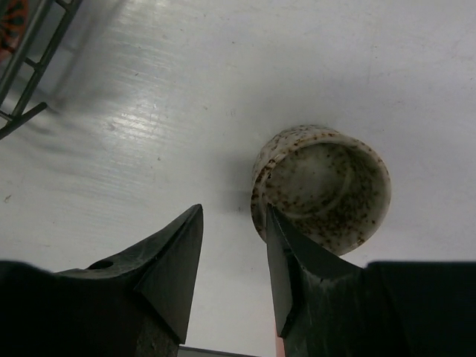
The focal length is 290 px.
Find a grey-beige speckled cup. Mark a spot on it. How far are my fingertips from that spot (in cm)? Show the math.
Where the fingertips would meet: at (233, 213), depth ≈ 14.9 cm
Grey-beige speckled cup: at (317, 174), depth ≈ 17.8 cm
Forward = object depth − fingertip depth = 17.8 − 14.9 = 2.9 cm
Right of the fingertips ≈ 5.0 cm
Down from the fingertips ≈ -2.0 cm
Straight-line distance = √(forward² + right² + down²) = √(2.9² + 5.0² + (-2.0)²) = 6.1 cm
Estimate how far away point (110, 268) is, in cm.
7.2
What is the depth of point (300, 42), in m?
0.15
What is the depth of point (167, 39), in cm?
15.1
